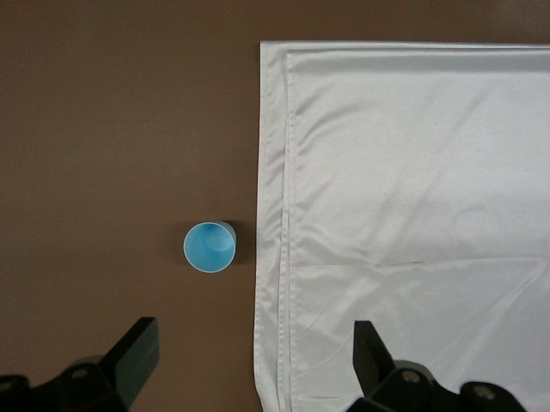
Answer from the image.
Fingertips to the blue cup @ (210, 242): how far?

Distance is 422 millimeters.

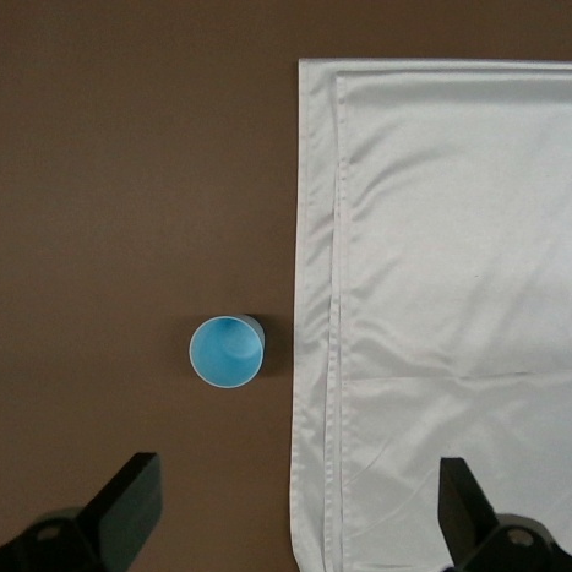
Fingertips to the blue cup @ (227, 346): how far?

Distance is 426 millimeters.

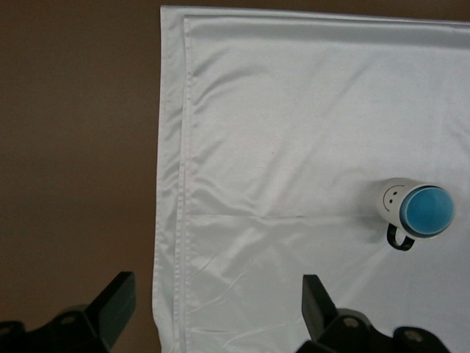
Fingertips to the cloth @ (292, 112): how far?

Distance is 409 millimeters.

